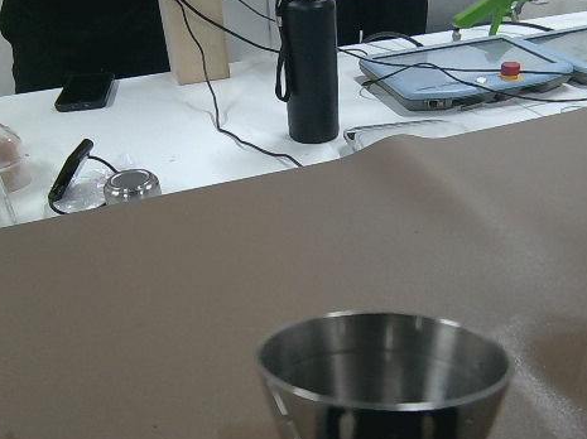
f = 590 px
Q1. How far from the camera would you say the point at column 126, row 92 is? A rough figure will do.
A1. ~103 centimeters.

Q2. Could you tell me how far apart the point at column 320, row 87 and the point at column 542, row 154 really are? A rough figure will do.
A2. ~34 centimeters.

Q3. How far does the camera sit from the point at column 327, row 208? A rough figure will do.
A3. ~45 centimeters.

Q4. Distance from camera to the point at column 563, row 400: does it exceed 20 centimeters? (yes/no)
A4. Yes.

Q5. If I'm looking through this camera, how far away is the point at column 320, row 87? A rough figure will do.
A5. ~77 centimeters.

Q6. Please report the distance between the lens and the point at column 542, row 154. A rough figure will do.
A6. ~51 centimeters.

